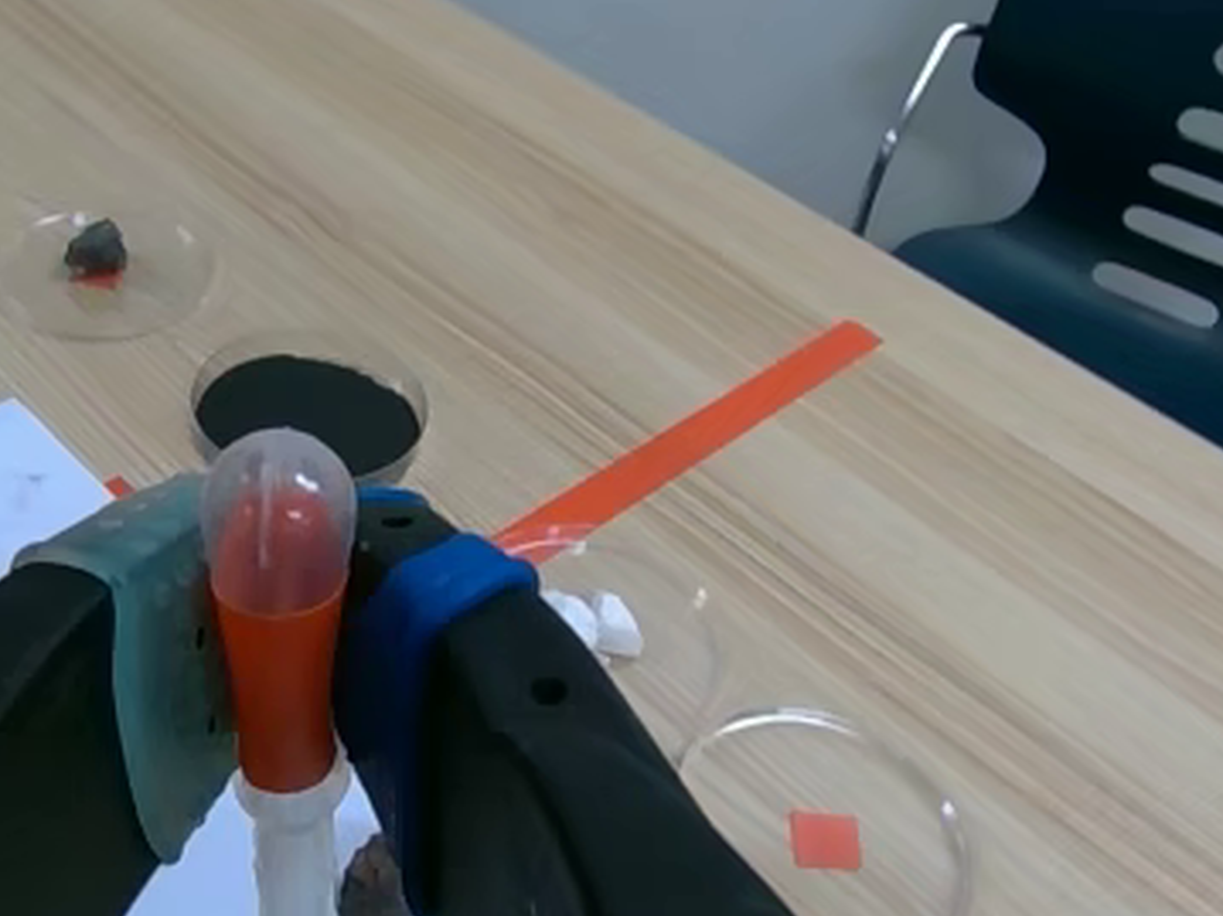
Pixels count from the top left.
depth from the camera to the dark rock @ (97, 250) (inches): 21.9
